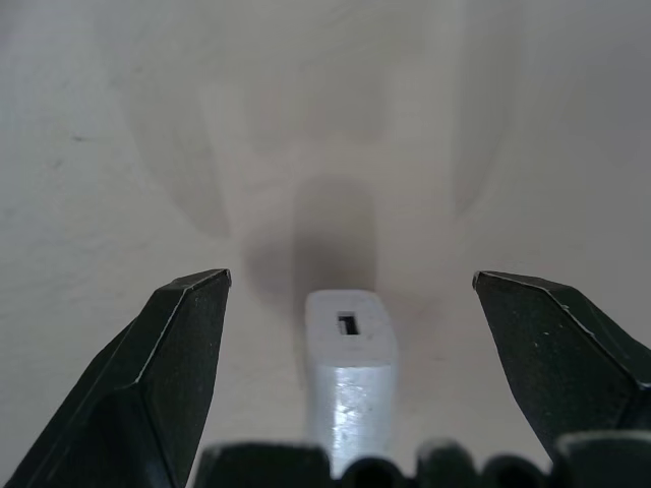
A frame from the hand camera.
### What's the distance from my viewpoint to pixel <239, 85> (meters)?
approximately 0.108 meters

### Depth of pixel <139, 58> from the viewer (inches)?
approximately 4.1 inches

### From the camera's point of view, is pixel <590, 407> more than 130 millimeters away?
no

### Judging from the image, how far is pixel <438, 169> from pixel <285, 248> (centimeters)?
approximately 5.3 centimeters

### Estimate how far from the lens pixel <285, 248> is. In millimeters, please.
approximately 127 millimeters

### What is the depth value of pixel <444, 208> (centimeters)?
approximately 12.7 centimeters

